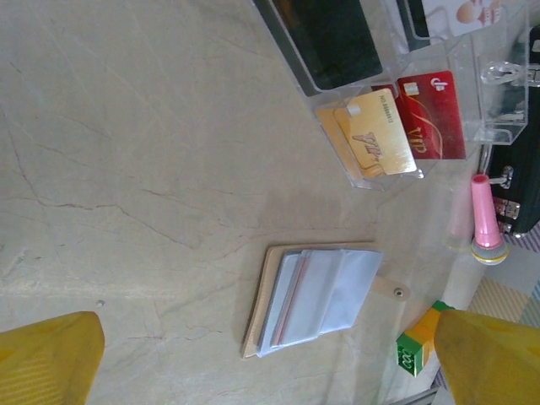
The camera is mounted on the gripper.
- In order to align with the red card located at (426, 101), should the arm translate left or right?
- right
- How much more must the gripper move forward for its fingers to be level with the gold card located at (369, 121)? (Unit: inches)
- roughly 6.9 in
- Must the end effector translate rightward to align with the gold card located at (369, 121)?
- yes
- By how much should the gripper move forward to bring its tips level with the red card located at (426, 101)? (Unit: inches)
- roughly 6.8 in
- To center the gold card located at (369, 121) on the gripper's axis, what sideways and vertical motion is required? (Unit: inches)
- 3.0 in right, then 0.8 in up
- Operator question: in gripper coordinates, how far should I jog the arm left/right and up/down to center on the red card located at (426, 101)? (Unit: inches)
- 4.5 in right, then 1.4 in up
